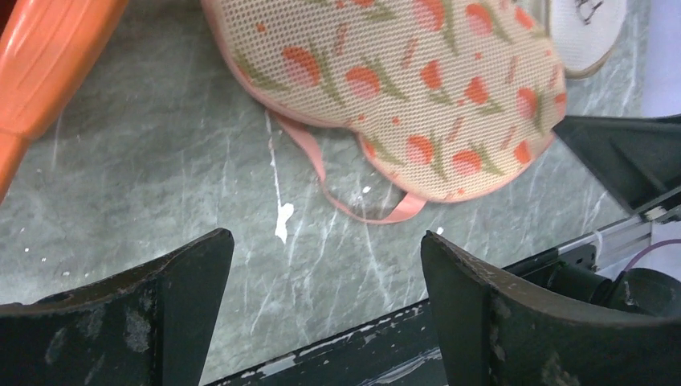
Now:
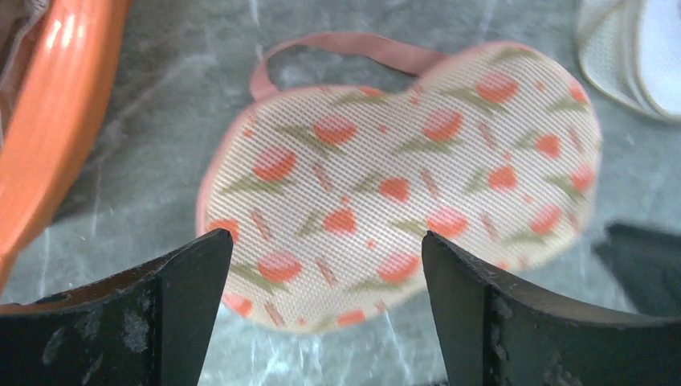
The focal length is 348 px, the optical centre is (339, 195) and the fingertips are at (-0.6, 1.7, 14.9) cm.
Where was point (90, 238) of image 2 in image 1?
[49, 170]
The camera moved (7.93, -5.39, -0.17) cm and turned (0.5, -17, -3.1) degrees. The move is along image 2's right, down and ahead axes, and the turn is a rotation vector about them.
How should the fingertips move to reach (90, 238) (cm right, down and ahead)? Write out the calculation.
In image 1: (49, 170)
Lens distortion: small
With the camera's turn undone = (49, 170) rotated by (-0.5, 17, 3.1) degrees = (194, 166)
Shift in x = 194 − 90 = 104 px
Pixels from centre = 194 − 339 = -145 px
Depth = (focal length × move right − pixels from centre × move ahead) / shift = (348 × 7.93 − (-145) × (-0.17)) / 104 = (2759.64 − 24.65) / 104 = 2734.99 / 104 = 26.3 cm
Right of the camera ≈ -19.1 cm
Down from the camera ≈ 3.3 cm
From the fingertips = (right, down, depth) − fingertips = (-19.1, 3.3, 26.3) − (-0.6, 1.7, 14.9) = (-18.5, 1.6, 11.4) cm
Would closing now pinch that exact spot? no
